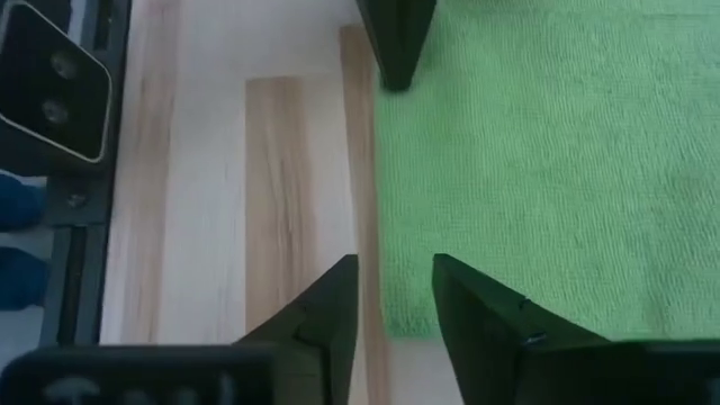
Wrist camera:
Question: Between the point at 596,299 and the point at 209,34, which is further from where the shot was taken? Answer in a sentence.
Answer: I'd go with the point at 209,34.

Question: Length of the straight line joining the point at 140,331 and the point at 209,34, in cm? Tell me briefly.
Answer: Around 12.9 cm.

Question: does the camera sit more than 6 cm from the point at 324,253
(yes/no)
Answer: Yes.

Question: From the camera, how far is the point at 291,285, in cm? Tell me briefly.
Answer: About 13.6 cm.

Question: The point at 51,321 is how far from the camera, in cm? Tell me briefly.
Answer: 12.9 cm.

